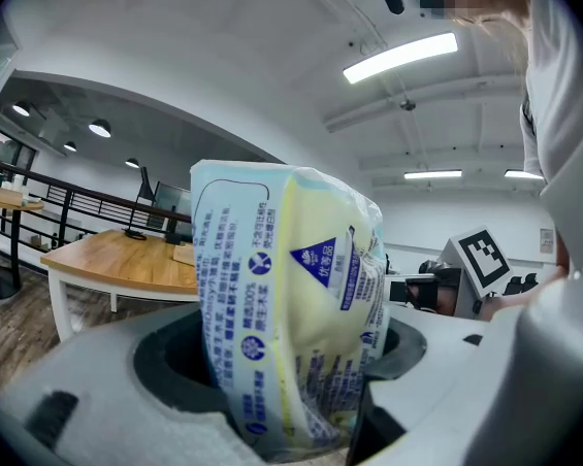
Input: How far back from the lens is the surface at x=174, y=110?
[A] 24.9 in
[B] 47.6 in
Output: [B]
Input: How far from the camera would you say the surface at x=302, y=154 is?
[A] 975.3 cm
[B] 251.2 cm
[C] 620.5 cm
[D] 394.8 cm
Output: [B]
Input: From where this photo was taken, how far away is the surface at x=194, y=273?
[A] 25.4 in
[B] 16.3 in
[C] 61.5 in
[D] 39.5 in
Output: [A]
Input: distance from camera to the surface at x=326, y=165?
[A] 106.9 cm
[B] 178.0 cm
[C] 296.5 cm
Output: [C]
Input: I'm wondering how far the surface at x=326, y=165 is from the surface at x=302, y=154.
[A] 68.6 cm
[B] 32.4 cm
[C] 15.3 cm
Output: [A]
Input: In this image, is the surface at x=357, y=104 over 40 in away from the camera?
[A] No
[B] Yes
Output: [B]
